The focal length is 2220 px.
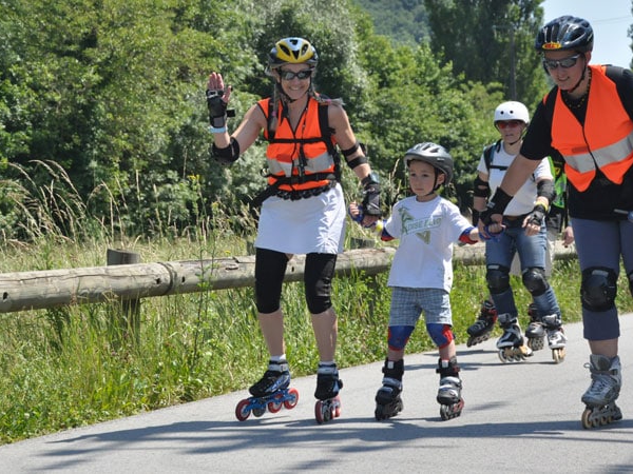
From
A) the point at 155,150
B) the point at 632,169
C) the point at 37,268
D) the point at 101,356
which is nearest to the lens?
the point at 632,169

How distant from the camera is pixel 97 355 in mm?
12417

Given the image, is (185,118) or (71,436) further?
(185,118)

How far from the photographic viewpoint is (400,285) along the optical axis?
1197cm

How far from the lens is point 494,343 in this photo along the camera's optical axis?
61.3ft

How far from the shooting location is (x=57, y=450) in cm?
1014

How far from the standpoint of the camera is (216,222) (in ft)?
57.9

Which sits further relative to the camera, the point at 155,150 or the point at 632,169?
the point at 155,150

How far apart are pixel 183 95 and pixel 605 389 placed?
59.3 meters

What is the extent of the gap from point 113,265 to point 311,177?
184 centimetres

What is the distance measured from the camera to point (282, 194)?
11913 mm

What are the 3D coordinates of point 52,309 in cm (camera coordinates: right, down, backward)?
(-154, 42, -1290)

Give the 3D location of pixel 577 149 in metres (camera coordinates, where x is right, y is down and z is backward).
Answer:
(1.26, -0.43, -10.74)

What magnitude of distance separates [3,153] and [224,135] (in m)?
52.5

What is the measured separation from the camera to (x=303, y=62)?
11711mm

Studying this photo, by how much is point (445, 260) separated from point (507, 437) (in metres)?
1.95

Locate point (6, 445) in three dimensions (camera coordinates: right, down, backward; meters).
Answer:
(-1.47, 0.99, -10.52)

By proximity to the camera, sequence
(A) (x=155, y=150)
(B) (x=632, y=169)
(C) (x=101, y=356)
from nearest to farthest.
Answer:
(B) (x=632, y=169) → (C) (x=101, y=356) → (A) (x=155, y=150)

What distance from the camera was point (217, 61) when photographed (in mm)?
73343

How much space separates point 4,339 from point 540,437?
3921mm

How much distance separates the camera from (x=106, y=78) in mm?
65684

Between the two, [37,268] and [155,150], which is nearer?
[37,268]

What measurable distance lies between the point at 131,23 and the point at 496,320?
46.7m
